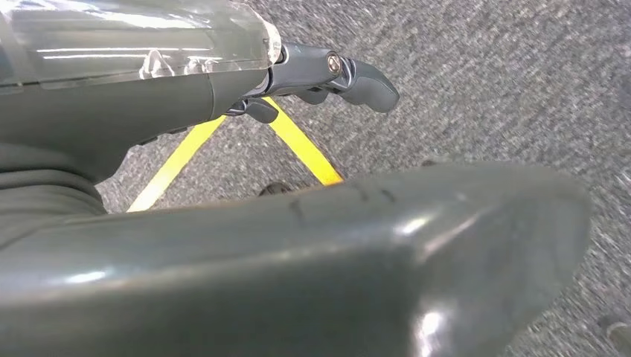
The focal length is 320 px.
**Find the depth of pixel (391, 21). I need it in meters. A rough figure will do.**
0.26 m.

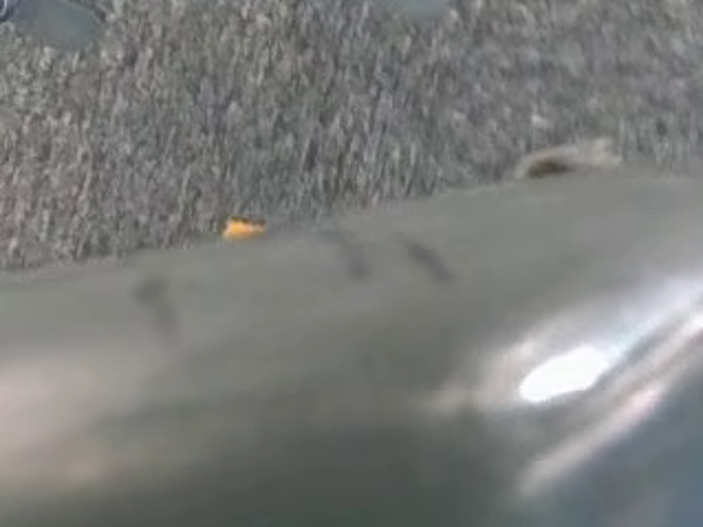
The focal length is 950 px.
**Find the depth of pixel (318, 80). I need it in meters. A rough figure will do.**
0.28 m.

